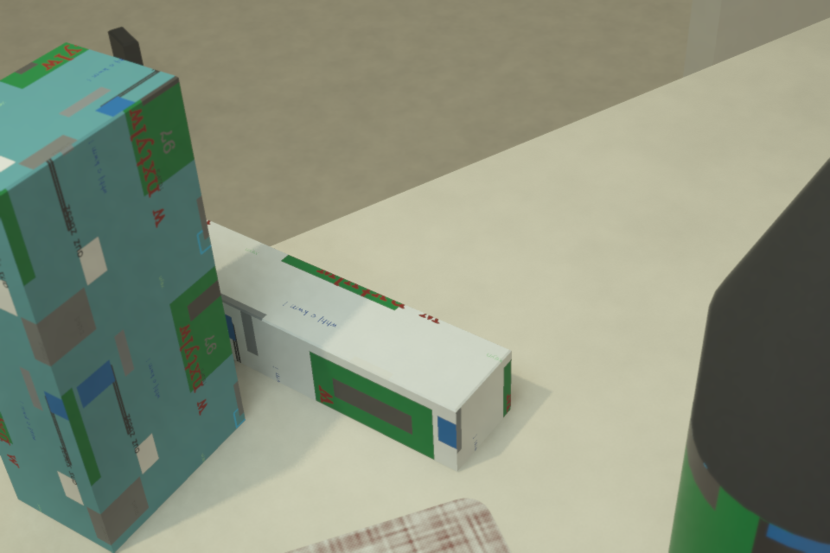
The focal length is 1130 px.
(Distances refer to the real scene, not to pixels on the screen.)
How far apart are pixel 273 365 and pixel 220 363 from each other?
4.9 centimetres

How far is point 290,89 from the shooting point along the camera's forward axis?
2.581 m

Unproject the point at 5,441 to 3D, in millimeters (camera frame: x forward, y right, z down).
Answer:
(465, -168, 68)

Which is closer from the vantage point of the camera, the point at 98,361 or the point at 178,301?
the point at 98,361

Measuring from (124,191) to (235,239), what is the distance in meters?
0.165

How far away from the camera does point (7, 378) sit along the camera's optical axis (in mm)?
429

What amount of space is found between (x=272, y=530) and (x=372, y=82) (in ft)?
7.165

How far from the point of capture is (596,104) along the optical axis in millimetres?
2478

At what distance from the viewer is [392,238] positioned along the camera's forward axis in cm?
63.2

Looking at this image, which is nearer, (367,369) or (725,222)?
(367,369)

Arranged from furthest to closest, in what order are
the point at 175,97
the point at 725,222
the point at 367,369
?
the point at 725,222, the point at 367,369, the point at 175,97

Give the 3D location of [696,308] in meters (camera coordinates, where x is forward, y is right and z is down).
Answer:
(0.576, 0.143, 0.016)

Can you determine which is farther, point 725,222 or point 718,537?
point 725,222

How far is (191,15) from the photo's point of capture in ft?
9.483

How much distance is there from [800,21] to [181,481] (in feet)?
5.701

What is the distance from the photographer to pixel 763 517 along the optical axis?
28.6cm

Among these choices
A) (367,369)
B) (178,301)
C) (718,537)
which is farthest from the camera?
(367,369)

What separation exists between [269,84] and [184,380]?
219.6 centimetres

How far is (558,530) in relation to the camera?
1.549ft

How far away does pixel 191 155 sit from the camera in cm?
43.3

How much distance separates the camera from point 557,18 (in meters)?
2.798

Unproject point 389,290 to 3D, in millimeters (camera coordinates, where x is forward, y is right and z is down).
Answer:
(596, -13, 7)

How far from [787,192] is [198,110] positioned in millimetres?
2027
